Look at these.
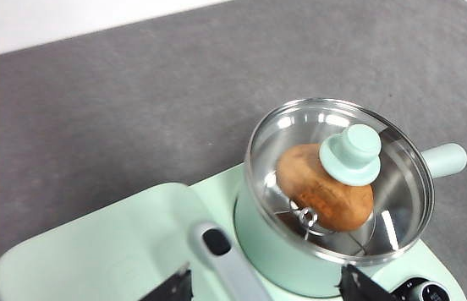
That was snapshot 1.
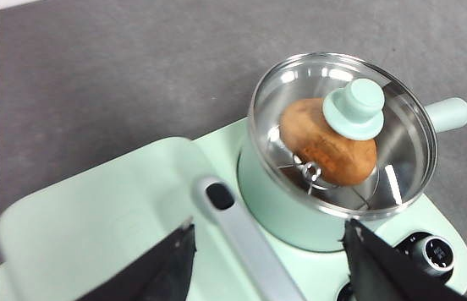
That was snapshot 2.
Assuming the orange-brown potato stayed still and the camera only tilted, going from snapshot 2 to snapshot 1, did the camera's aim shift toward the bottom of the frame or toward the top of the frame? toward the top of the frame
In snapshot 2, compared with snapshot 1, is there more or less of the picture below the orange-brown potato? more
